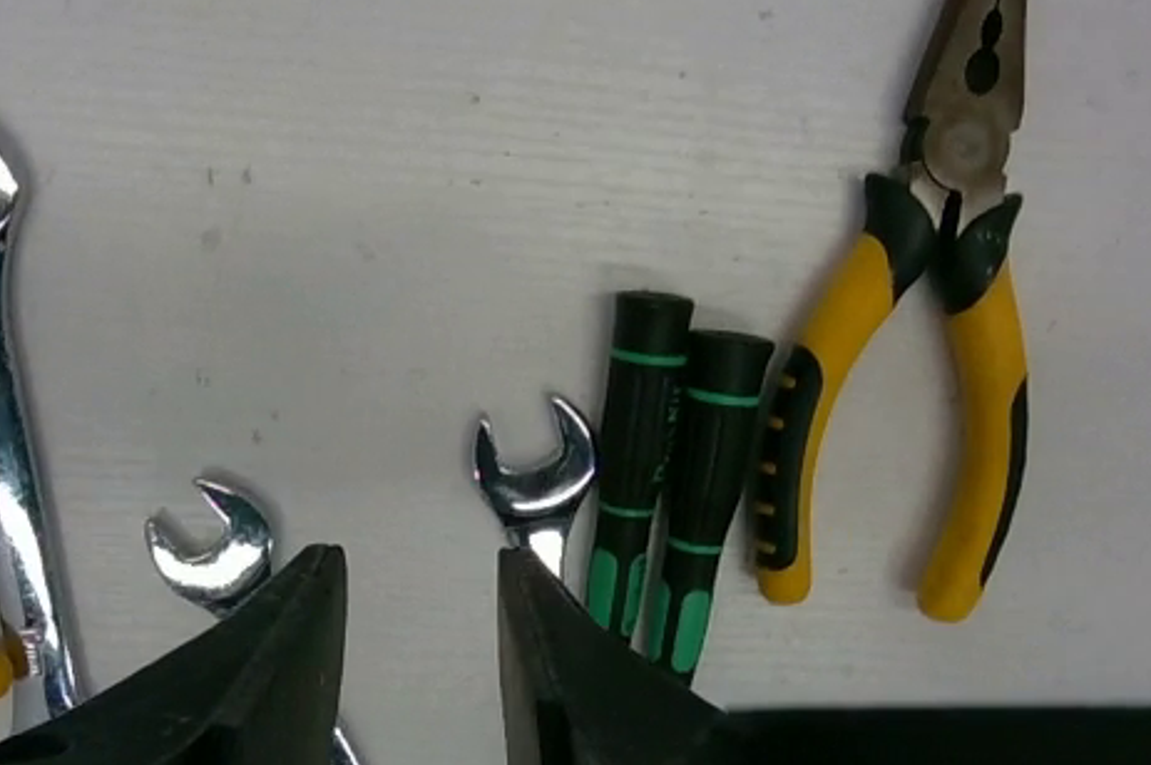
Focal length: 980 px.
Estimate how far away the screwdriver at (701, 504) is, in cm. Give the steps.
Physical size ≈ 1.5 cm
Edges: (666, 498), (734, 511)
Size in pixels = √((734 - 666)² + (511 - 498)²) = 69 px
Depth = focal length × physical size / size in pixels = 980 × 1.5 / 69 = 21.3 cm
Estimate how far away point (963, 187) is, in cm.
20.2
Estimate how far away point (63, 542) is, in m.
0.23
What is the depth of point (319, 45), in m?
0.20
